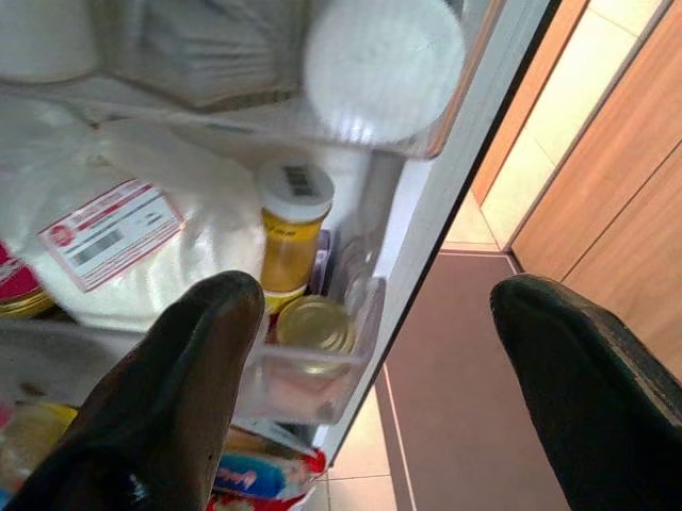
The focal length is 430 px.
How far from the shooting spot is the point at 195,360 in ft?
0.23

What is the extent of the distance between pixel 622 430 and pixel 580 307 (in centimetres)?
2.1

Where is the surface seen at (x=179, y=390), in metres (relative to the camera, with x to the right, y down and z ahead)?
(-0.024, 0.021, 0.065)

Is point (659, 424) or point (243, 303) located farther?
point (243, 303)

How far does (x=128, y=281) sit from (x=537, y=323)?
209 millimetres

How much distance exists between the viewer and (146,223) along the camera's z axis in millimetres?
230

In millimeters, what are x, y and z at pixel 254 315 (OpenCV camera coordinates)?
(-19, 14, 93)

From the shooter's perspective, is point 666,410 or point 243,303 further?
point 243,303

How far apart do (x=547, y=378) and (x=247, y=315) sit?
59 millimetres

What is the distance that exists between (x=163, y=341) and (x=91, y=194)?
0.638 ft

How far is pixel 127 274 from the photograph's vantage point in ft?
0.74

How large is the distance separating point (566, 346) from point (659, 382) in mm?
14

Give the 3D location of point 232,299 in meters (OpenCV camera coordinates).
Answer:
(-0.021, 0.009, 0.082)

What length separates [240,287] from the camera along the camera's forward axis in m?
0.09

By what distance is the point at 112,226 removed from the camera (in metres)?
0.22

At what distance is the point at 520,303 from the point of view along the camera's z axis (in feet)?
0.29

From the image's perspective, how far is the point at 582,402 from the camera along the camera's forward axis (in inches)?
2.73

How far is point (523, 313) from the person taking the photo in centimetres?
8.6

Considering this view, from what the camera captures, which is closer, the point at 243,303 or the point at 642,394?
the point at 642,394

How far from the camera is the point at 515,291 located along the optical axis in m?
0.09

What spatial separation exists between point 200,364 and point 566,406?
0.06 m
